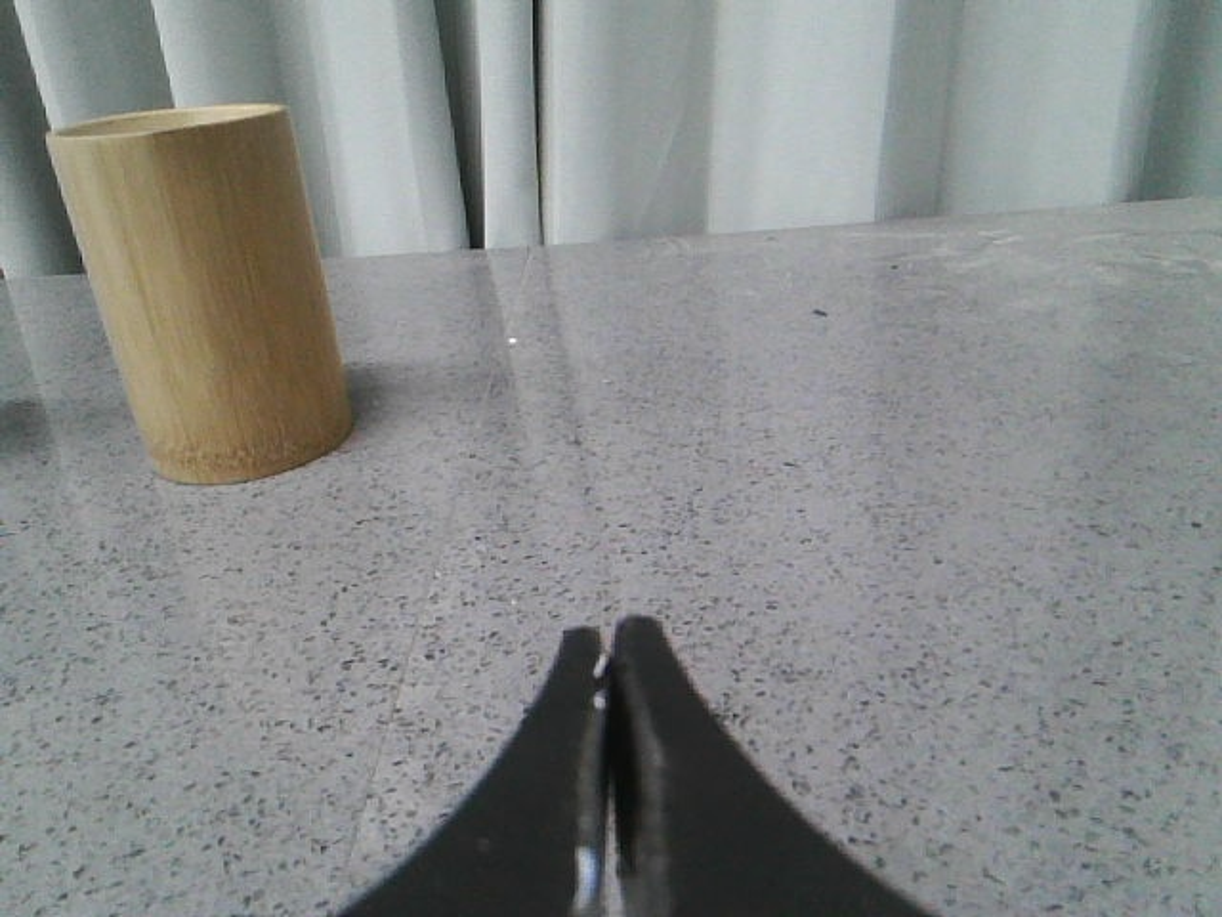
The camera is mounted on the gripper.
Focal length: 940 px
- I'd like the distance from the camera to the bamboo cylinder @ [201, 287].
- Around 32.4 cm.
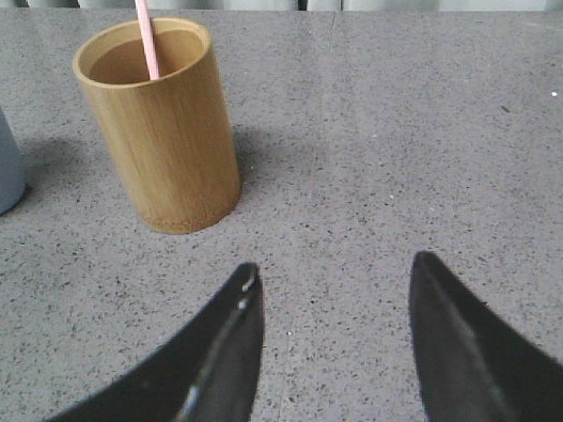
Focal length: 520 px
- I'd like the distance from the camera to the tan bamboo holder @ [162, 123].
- Around 30.7 cm.
